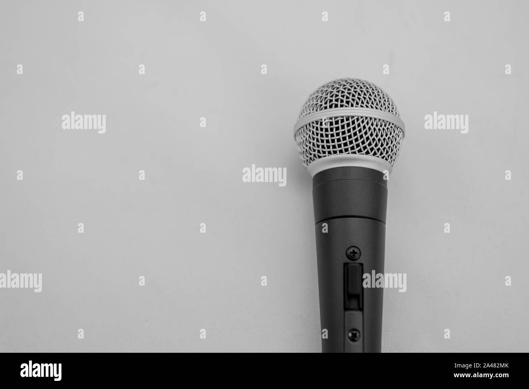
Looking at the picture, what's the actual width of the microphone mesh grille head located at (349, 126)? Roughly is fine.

The true width of the microphone mesh grille head located at (349, 126) is 5 centimeters.

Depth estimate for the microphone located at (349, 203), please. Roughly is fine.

From where the picture was taken, the microphone located at (349, 203) is about 40 centimeters away.

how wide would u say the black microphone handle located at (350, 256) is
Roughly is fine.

Edge to edge, the black microphone handle located at (350, 256) spans 3 centimeters.

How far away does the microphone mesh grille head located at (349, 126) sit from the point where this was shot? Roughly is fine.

The range from the camera to the microphone mesh grille head located at (349, 126) is 40 centimeters.

